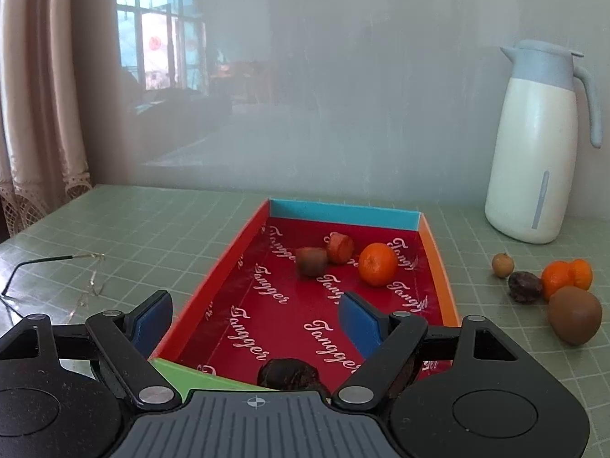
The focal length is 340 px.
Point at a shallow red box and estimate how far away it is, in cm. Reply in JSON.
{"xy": [348, 213], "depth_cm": 34.2}
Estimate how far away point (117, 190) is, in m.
0.586
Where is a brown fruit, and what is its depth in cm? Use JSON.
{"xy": [312, 261], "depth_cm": 30.8}
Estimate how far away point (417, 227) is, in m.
0.318
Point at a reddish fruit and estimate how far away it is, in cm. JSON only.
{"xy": [340, 248], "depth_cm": 32.8}
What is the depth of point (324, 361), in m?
0.222
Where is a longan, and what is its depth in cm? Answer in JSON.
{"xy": [503, 265], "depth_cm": 28.3}
